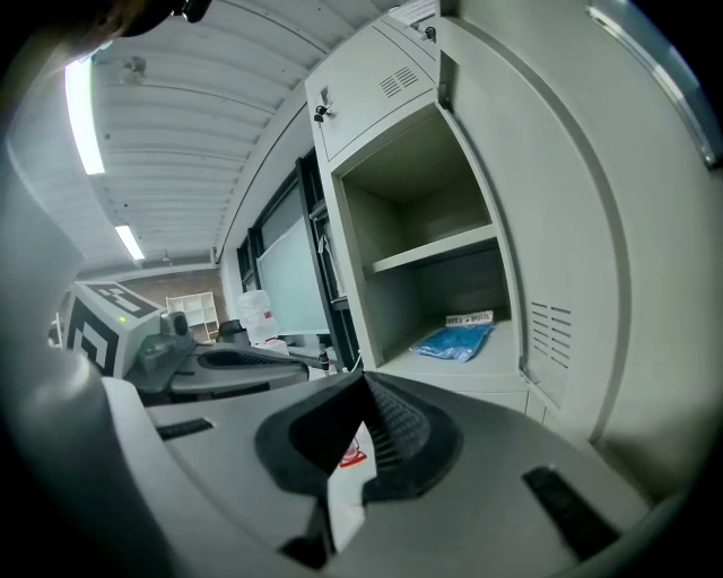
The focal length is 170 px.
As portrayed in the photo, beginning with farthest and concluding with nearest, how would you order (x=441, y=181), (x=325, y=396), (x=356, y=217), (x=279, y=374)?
(x=441, y=181), (x=356, y=217), (x=279, y=374), (x=325, y=396)

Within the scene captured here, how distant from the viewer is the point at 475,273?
1.752 ft

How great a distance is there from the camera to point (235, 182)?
182.1cm

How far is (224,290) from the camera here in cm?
350.5

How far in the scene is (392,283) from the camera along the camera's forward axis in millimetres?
477

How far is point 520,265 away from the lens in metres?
0.16

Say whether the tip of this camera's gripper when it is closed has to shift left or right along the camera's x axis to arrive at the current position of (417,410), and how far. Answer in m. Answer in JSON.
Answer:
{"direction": "right", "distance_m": 0.028}

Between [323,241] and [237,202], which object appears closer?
[323,241]

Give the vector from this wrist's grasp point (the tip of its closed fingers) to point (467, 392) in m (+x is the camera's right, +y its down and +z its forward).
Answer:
(0.167, 0.110, 0.114)

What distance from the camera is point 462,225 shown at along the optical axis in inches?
21.16

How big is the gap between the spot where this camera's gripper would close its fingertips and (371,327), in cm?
22.7

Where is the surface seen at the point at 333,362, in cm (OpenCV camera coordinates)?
(-29.4, 70.8, 153.3)

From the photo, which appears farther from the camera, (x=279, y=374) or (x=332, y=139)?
(x=332, y=139)

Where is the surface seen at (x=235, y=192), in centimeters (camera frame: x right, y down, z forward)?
(-187.2, -139.3, 193.4)

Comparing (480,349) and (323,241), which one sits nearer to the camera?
(480,349)

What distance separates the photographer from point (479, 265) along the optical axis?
520 mm

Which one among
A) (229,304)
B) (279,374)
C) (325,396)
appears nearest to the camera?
(325,396)

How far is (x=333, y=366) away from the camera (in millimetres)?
1461

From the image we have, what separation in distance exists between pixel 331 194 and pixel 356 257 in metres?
0.15

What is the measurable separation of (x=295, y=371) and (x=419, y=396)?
0.10m

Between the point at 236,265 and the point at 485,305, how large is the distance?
424.5 centimetres

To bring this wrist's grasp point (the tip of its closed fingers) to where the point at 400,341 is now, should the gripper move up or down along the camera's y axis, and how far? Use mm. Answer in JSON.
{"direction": "down", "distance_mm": 91}

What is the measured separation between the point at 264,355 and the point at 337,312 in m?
1.40

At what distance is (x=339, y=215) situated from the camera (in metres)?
0.32

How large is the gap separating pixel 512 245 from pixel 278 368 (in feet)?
0.91

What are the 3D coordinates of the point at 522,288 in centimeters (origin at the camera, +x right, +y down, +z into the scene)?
(19.3, 0.0, 16.5)

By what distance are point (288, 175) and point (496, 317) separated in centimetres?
234.1
